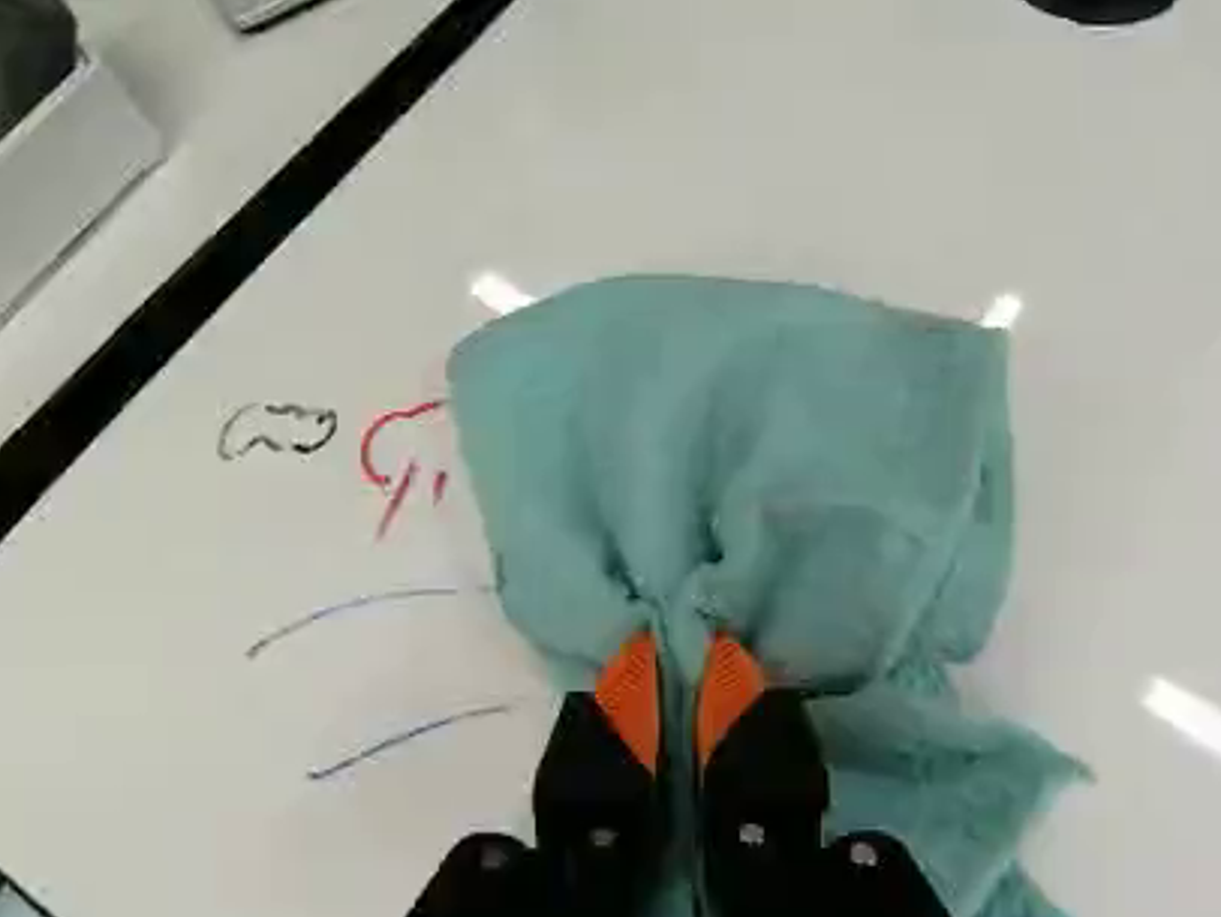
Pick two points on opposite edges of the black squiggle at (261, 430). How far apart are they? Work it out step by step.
Physical size ≈ 4.0 cm
Endpoints: (216, 434), (339, 425)
Size in pixels = √((339 - 216)² + (434 - 425)²) = 123 px
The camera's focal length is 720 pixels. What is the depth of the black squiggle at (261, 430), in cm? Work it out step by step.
Depth = focal length · physical size / size in pixels = 720 · 4.0 / 123 = 23.4 cm
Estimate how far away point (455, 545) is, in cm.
22.4
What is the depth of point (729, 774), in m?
0.131
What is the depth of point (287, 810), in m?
0.201
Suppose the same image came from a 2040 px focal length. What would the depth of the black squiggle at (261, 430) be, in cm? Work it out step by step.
Depth = focal length · physical size / size in pixels = 2040 · 4.0 / 123 = 66.3 cm
